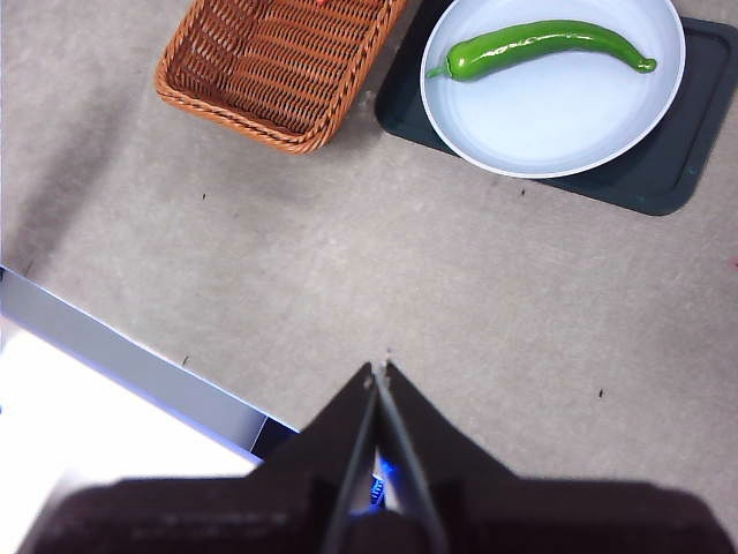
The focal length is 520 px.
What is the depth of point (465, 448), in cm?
8.8
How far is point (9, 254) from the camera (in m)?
0.556
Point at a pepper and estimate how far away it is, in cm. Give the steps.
Position in the image: (542, 44)
Endpoints: (448, 53), (633, 45)
Size in the image = sqrt((633 - 448)^2 + (53 - 45)^2) = 185 px
True size: about 14.2 cm
Distance from the camera = focal length * true size / size in the image = 520 * 14.2 / 185 = 39.9 cm
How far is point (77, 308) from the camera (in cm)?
51.8
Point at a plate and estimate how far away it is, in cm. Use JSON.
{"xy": [555, 114], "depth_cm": 42.5}
